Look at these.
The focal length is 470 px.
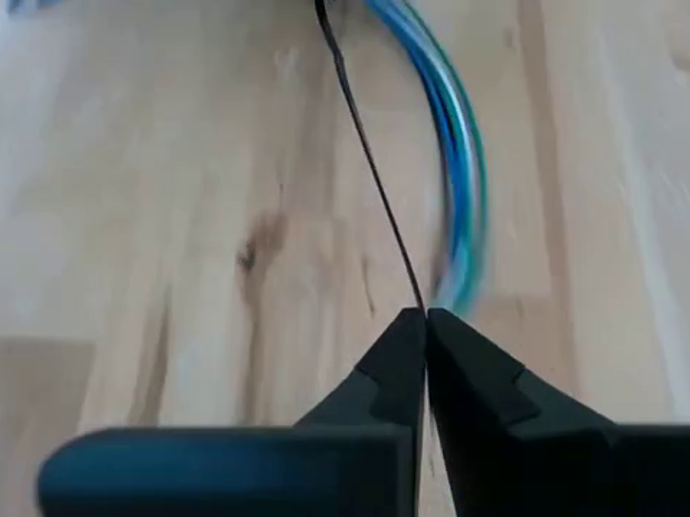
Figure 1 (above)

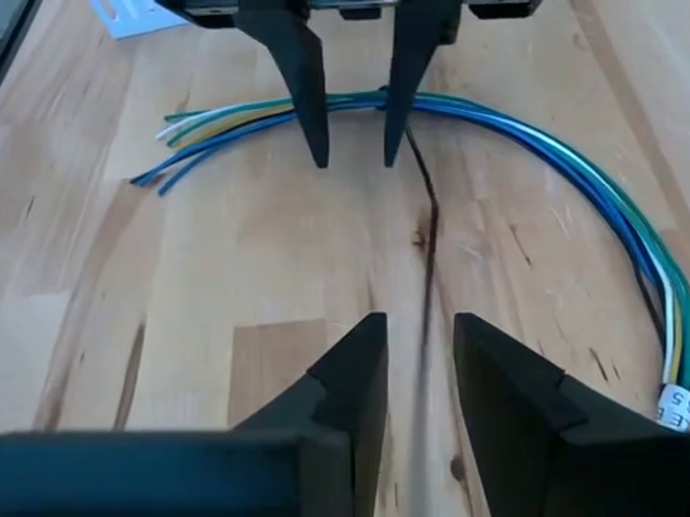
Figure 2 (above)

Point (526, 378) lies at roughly 70mm from the camera.
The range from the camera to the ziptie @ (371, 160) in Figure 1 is 209mm.
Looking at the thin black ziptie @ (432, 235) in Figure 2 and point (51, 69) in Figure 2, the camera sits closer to the thin black ziptie @ (432, 235) in Figure 2.
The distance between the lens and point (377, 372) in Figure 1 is 72mm.
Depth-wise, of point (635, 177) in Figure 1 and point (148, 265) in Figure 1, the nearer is point (148, 265) in Figure 1.
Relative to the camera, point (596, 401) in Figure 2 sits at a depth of 63mm.
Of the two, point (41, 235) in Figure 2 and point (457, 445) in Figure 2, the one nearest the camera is point (457, 445) in Figure 2.
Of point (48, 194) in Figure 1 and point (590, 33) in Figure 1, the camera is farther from point (590, 33) in Figure 1.
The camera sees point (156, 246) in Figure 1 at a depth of 189mm.
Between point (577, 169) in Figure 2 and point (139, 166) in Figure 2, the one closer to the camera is point (577, 169) in Figure 2.
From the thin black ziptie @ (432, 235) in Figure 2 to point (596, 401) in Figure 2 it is 173mm.
